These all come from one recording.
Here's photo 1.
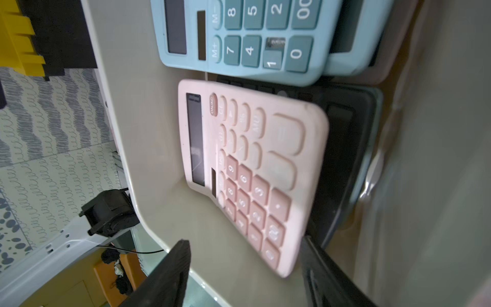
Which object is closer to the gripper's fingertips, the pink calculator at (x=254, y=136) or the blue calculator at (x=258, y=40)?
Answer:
the pink calculator
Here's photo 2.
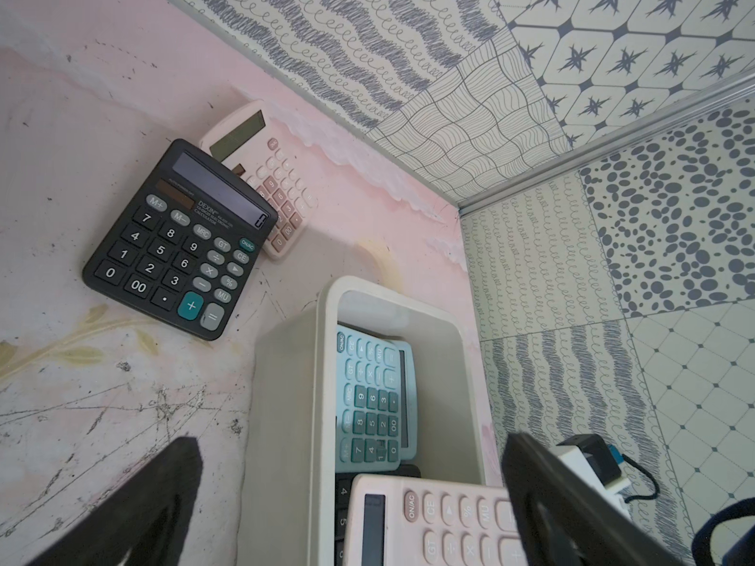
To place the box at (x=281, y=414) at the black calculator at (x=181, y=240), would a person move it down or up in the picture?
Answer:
up
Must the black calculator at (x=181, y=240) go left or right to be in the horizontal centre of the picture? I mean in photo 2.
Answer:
right
